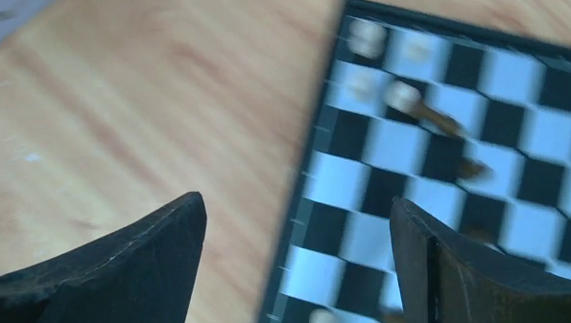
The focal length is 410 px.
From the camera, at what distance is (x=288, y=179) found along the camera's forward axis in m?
0.33

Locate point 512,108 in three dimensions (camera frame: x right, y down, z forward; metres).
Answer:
(0.167, -0.039, 0.291)

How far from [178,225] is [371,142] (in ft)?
0.66

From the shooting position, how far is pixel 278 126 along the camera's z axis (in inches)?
13.09

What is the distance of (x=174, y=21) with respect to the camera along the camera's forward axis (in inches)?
13.78

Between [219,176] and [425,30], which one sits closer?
[425,30]

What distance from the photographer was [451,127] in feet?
0.94

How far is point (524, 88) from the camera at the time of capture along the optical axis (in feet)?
0.95

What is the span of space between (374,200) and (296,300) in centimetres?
9.2

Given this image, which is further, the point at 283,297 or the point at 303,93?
the point at 303,93

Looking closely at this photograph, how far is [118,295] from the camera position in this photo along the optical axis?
3.53 inches

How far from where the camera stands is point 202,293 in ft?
1.08

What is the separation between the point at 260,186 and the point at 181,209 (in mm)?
200

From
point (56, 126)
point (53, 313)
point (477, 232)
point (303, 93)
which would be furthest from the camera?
point (56, 126)

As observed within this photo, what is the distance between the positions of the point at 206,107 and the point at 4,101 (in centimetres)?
17.7

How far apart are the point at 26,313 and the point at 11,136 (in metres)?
0.36

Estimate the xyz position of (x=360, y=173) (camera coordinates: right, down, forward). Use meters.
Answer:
(0.055, 0.009, 0.301)

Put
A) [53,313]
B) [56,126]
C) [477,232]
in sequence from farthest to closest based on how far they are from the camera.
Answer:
[56,126] > [477,232] > [53,313]

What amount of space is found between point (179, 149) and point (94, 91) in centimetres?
9.0

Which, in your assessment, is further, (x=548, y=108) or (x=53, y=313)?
(x=548, y=108)

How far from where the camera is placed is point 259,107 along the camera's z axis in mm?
336

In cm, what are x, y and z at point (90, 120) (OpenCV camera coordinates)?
(-16.2, -3.5, 35.3)

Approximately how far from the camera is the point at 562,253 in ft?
0.92
